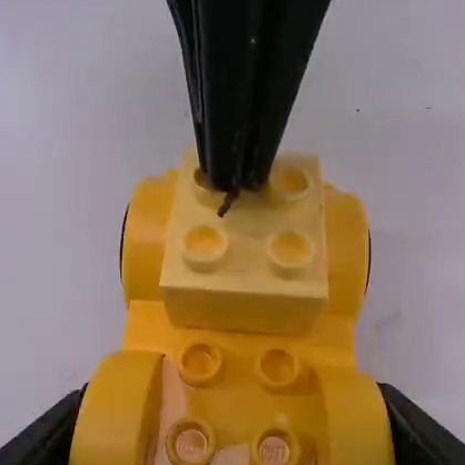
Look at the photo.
up/down move to align with the yellow build located at <146, 248> (tool frame) = 3.2 cm up
